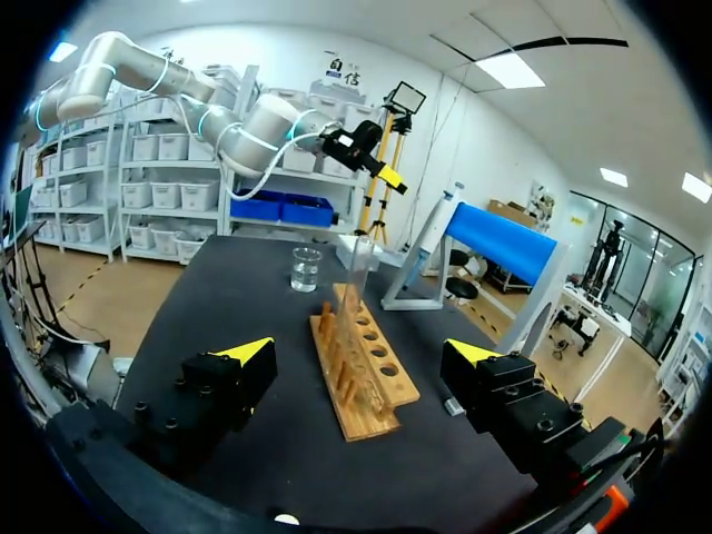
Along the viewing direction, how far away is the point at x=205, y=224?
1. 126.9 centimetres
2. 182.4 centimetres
2
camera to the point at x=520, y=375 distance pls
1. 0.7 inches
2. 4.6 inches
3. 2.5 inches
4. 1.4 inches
3
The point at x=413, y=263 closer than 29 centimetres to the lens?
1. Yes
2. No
2
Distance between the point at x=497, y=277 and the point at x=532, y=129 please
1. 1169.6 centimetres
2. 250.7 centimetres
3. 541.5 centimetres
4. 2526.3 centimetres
2
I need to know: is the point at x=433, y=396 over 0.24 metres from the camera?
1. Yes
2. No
1
